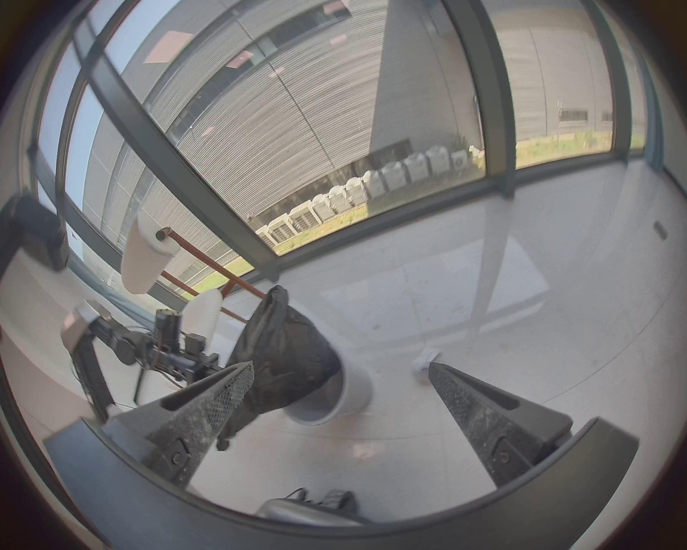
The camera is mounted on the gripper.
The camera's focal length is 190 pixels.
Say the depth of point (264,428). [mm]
Around 638 mm.
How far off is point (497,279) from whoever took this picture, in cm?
Around 54.8 cm.
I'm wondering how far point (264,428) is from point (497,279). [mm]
Around 1129 mm.
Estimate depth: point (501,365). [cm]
Around 40.6 cm.
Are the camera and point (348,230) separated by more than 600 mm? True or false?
True.
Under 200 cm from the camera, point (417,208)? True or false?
True.
